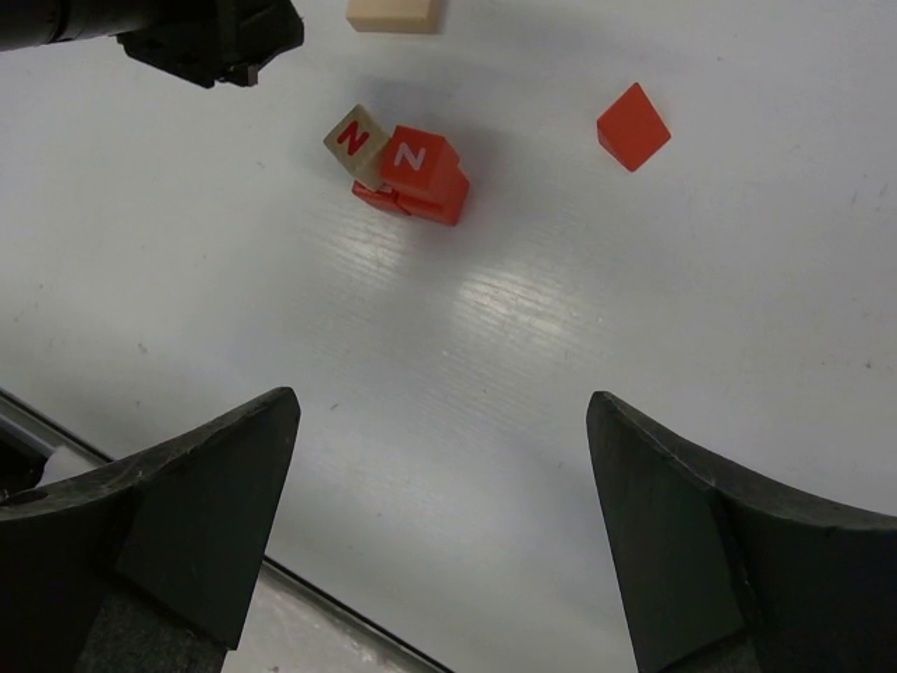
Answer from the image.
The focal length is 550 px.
### If a visual-servo error is the red roof-shaped block at [634, 132]'s pixel position minus the red lettered cube at [384, 199]'s, does the x part of that error point right or left?
Right

### Which way, leftward or rightward in the camera's view, must the red roof-shaped block at [634, 132] be slid to knock into the red lettered cube at [384, 199]?
Leftward

### Which direction, left or right, would the tan block at [356, 140] travel in this view if relocated to the gripper's other side?
Right

